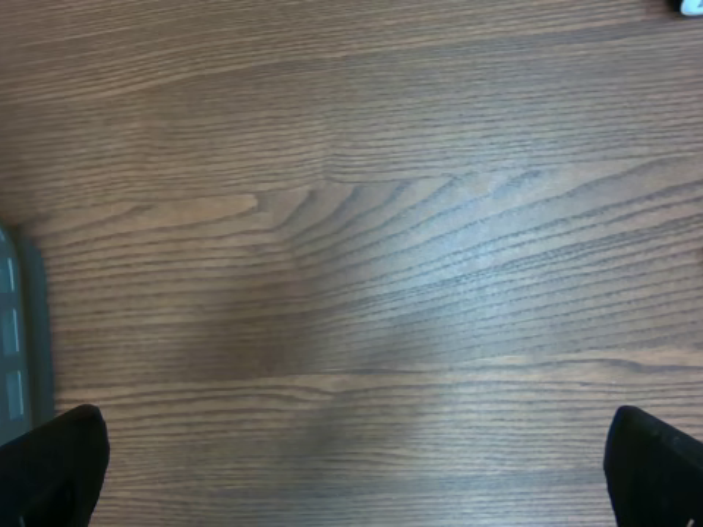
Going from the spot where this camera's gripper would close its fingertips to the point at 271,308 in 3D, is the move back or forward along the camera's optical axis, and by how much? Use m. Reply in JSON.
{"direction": "forward", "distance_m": 0.221}

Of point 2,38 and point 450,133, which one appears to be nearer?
point 450,133

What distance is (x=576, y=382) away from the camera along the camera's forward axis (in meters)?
0.301

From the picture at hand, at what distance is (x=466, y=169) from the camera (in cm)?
31.4

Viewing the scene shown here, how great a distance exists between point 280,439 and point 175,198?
0.177 metres

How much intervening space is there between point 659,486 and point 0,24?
457 mm

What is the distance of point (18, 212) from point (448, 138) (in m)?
0.304

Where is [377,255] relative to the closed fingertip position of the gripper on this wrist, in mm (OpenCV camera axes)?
(18, -39, 219)

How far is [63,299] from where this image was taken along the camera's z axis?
32.5cm

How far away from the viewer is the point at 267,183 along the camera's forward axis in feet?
1.055

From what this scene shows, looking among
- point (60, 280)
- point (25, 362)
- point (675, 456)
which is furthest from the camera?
point (60, 280)

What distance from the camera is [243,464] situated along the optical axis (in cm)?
31.0

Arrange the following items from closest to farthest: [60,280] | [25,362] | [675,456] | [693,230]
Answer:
[675,456]
[25,362]
[693,230]
[60,280]

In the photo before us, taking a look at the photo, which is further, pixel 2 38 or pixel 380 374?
pixel 2 38

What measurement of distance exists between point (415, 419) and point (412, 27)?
26.2 cm

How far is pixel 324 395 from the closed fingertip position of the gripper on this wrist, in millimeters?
222

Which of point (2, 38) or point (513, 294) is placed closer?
point (513, 294)

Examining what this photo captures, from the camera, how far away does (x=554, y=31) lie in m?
0.316

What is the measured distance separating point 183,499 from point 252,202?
0.665 feet

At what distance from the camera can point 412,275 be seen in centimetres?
31.2

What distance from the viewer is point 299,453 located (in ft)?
1.012

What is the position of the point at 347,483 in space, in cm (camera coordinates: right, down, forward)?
(-0.2, 14.2, 30.6)

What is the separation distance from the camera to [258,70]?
0.327m

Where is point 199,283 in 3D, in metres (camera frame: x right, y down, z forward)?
(-0.102, 0.013, 0.320)

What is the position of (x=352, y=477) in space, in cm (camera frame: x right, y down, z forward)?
(0.0, 13.9, 30.6)

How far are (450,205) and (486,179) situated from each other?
3.0 cm

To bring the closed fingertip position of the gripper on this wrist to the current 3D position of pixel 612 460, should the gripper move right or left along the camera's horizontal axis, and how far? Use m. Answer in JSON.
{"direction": "right", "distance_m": 0.048}
